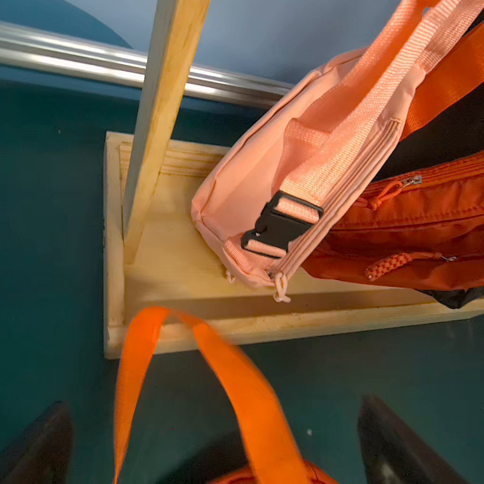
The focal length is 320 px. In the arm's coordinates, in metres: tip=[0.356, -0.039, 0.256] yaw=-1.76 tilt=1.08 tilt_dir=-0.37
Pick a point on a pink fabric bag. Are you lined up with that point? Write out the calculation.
Pink fabric bag: at (298, 168)
Where the gripper would land, going straight down: (126, 428)
Gap right in the image ≈ 0.079 m
Gap up in the image ≈ 0.144 m
Image right, in the arm's axes = (cos(yaw), sin(yaw)) = (cos(-1.76), sin(-1.76)) = (-0.188, -0.982)
Image up, in the arm's axes = (-sin(yaw), cos(yaw)) = (0.982, -0.188)
Move = gap right * image right + gap up * image up = 0.079 * (-0.188, -0.982) + 0.144 * (0.982, -0.188) = (0.127, -0.105) m
Goal = tip + move = (0.356, -0.039) + (0.127, -0.105) = (0.483, -0.144) m
Length of the move = sqrt(0.127^2 + (-0.105)^2) = 0.165 m
Lined up (within 0.02 m)? 0.165 >= 0.02, so no
